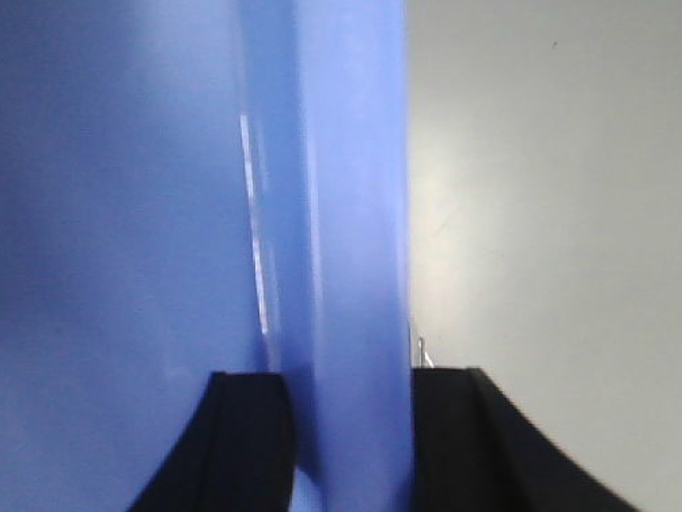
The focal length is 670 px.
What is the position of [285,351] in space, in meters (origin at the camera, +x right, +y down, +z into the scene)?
(-0.011, 0.018, 0.130)

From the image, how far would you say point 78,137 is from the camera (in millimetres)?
147

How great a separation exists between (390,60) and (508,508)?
62mm

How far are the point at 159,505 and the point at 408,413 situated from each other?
0.117 feet

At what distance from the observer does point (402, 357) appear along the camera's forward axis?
100 mm

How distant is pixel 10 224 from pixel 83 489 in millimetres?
68

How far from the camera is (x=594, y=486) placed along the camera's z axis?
0.077m

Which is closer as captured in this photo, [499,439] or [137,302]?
[499,439]

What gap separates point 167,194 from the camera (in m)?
0.150

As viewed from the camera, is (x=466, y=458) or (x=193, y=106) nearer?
(x=466, y=458)

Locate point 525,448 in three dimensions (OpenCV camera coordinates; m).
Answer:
(0.023, 0.024, 0.085)

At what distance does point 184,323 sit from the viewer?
15.8 centimetres

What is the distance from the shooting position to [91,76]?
144 mm

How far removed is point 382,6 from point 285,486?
68 millimetres

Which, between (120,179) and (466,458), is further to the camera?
(120,179)

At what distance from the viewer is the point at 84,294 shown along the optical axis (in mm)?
157

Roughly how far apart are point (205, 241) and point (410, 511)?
0.266 feet

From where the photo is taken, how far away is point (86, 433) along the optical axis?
0.167 m

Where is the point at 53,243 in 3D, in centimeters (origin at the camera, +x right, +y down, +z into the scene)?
(-6.5, -0.3, 15.3)

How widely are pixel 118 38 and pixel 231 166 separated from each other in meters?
0.035

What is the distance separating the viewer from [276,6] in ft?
0.403
